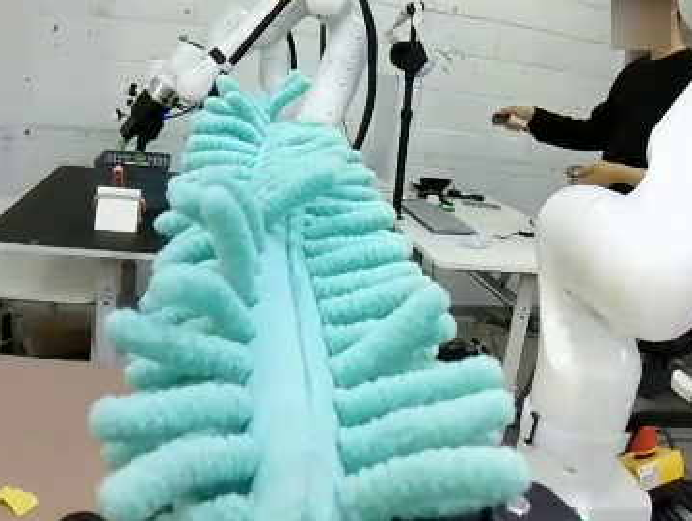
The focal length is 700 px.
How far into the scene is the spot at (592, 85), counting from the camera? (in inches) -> 149.7in
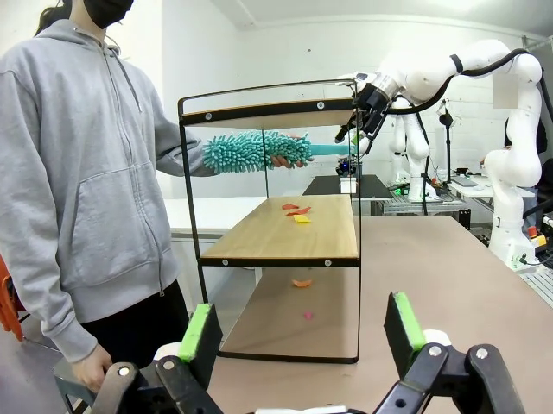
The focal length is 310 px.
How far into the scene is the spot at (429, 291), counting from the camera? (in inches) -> 21.5in
